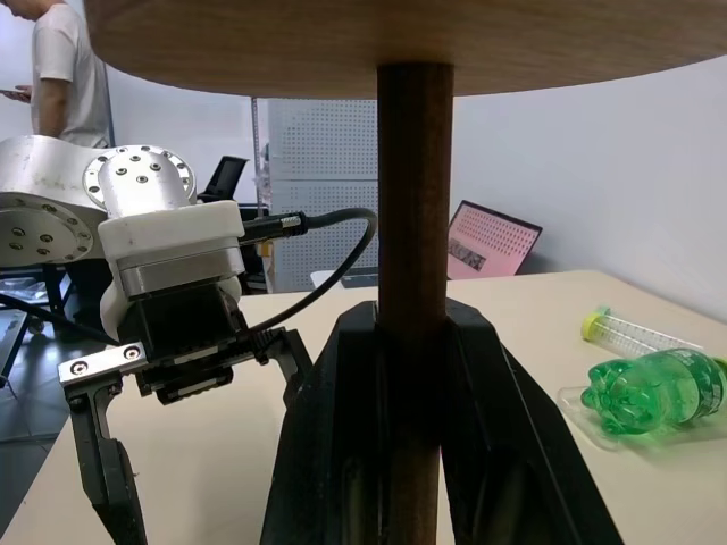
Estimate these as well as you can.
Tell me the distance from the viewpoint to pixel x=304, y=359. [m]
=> 0.221 m
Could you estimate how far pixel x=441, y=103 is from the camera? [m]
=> 0.073 m
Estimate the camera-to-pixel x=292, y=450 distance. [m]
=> 0.062 m
